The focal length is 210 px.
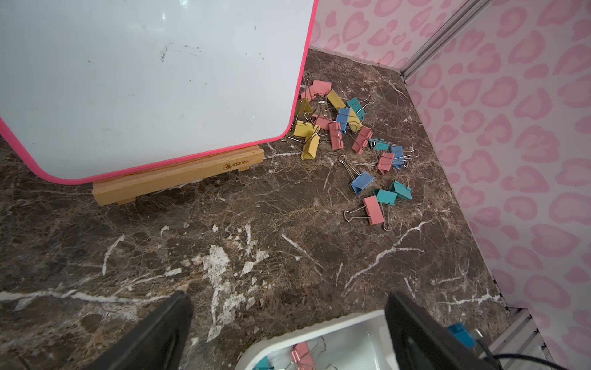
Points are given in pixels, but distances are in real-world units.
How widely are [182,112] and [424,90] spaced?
2.552 feet

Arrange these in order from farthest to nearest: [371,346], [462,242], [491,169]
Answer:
[491,169] > [462,242] > [371,346]

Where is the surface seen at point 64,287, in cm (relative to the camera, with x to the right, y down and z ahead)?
(-23.0, 9.9, 21.1)

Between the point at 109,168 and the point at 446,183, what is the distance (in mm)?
715

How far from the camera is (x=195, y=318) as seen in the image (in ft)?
0.803

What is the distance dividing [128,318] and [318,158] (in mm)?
350

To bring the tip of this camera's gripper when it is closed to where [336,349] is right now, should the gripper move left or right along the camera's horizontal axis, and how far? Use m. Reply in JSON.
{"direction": "right", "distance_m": 0.068}

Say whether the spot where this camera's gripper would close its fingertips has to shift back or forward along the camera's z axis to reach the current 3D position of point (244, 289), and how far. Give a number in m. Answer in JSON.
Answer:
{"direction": "forward", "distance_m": 0.182}

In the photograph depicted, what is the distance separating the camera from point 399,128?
570 millimetres

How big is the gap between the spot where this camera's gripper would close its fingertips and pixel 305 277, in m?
0.237

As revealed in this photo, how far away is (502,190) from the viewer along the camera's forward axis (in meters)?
0.548

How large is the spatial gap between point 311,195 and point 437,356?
12.09 inches

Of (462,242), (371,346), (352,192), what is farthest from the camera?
(462,242)

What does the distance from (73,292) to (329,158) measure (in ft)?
1.313

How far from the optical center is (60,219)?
0.745 ft

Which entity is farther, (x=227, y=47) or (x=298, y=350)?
(x=298, y=350)

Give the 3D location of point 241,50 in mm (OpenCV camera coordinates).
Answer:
(-49, -127, 211)

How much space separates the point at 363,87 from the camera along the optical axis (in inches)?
22.31

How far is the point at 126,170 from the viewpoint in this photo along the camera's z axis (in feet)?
0.723

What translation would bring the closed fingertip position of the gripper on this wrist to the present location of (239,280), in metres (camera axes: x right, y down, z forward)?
(-0.067, 0.071, 0.183)

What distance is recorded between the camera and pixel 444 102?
0.651 meters

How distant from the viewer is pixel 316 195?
0.378m

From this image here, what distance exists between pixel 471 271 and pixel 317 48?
2.109 feet

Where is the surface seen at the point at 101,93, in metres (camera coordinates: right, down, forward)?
(-0.155, -0.070, 0.171)

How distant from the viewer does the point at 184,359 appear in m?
0.229

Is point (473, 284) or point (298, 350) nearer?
point (298, 350)

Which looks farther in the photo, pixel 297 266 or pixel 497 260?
pixel 497 260
